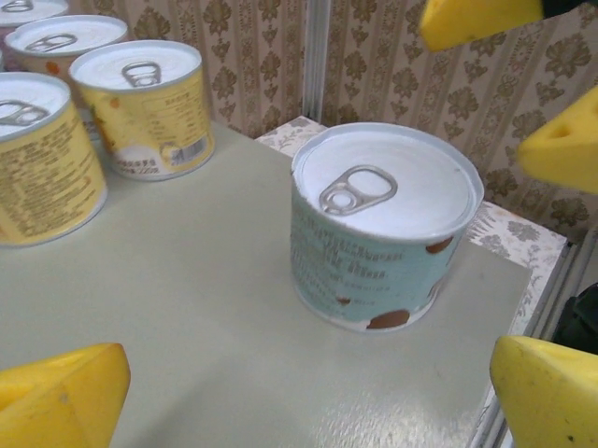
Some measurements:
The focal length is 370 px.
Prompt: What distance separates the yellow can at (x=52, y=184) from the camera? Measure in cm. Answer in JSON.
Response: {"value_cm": 18.1}

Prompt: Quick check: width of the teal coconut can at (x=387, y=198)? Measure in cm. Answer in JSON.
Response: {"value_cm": 6.6}

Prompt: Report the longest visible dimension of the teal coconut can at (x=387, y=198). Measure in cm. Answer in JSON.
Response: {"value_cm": 9.5}

